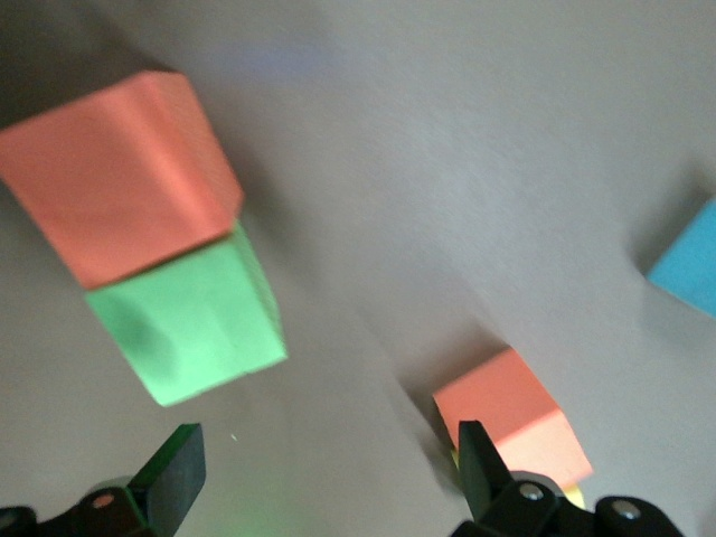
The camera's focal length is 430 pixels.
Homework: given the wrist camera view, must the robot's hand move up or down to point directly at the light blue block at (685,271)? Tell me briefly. It has to go up to point at the light blue block at (685,271).
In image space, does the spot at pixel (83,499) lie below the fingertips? Yes.
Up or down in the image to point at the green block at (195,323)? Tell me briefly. Shift up, then it points at the green block at (195,323).
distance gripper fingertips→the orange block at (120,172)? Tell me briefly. It's 11.9 centimeters.
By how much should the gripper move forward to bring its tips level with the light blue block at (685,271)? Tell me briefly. Something like 9.4 centimeters.
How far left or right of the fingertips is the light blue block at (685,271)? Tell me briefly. It comes to 20.4 centimeters to the right.
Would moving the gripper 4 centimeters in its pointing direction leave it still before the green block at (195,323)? no
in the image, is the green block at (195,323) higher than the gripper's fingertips Yes.
